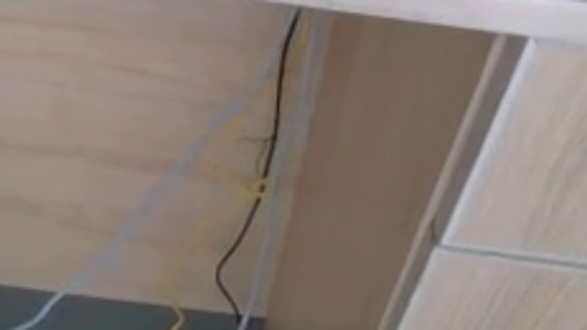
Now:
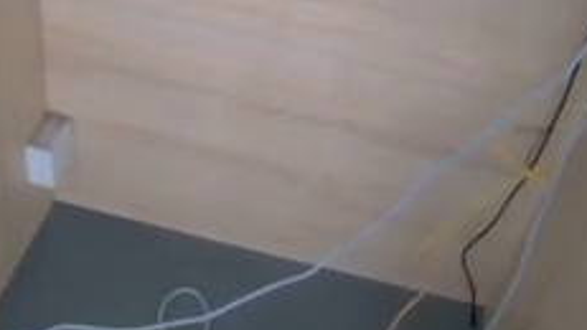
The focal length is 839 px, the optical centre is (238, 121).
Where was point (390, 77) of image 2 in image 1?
[101, 98]
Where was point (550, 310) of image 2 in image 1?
out of view
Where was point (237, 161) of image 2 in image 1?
out of view
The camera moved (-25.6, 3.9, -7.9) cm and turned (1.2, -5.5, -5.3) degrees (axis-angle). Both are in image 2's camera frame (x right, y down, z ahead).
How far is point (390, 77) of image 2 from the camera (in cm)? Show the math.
Match in image 1: (101, 98)
Lens distortion: small
Corrected for the turn = (101, 98) rotated by (-1.2, 5.5, 5.3) degrees = (184, 107)
Disparity in x = 184 - 390 = -206 px
Pixels from centre = 184 - 238 = -54 px
Depth = (focal length * move right - pixels from centre * move ahead) / disparity = (839 * (-25.6) - (-54) * (-7.9)) / (-206) = (-21478.4 - 426.6) / (-206) = -21905 / (-206) = 106.3 cm
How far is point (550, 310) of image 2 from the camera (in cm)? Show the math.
Match in image 1: out of view, so can't triangulate
Depth by eye: about 99.6 cm
